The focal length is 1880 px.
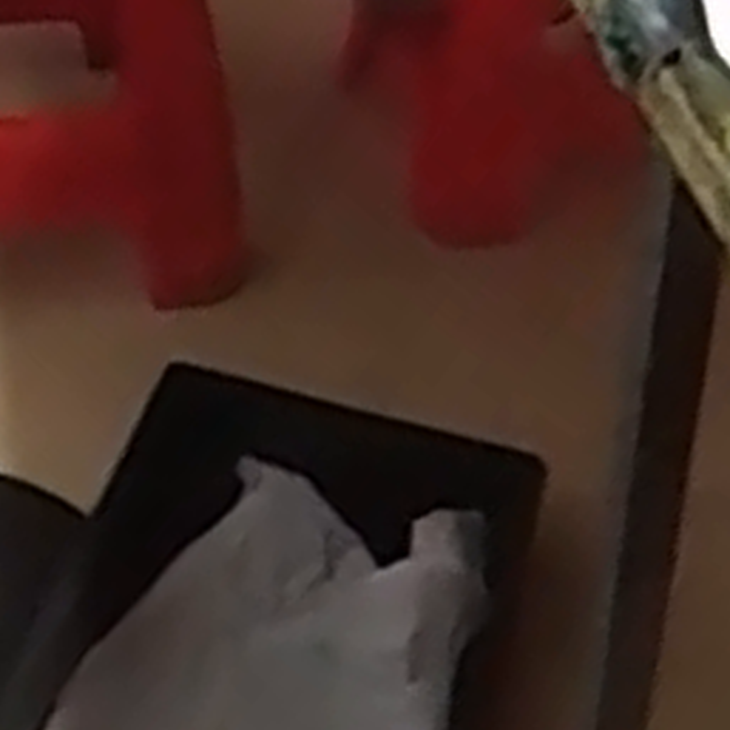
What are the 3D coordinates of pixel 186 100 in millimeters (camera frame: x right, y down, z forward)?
(-168, -247, 1744)

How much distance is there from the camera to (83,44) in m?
2.305

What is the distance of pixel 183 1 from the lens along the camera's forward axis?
1728 millimetres

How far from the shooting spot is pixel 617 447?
1.830m

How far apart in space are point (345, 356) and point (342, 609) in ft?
2.248

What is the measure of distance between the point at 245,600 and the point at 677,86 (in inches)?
37.34

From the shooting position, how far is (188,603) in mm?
1507

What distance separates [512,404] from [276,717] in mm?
584

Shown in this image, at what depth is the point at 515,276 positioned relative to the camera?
1.908 meters

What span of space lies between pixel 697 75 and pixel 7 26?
5.847 feet

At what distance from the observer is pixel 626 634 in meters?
1.073

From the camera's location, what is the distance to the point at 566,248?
5.993 ft

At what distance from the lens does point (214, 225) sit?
172.1cm

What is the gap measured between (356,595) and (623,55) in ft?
2.898

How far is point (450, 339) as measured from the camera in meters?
1.987

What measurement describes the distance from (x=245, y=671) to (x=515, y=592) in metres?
0.217

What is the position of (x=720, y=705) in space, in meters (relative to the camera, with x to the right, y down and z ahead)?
(0.281, 0.269, 1.504)

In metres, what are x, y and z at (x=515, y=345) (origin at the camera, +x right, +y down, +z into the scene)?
(0.153, -0.021, 1.907)
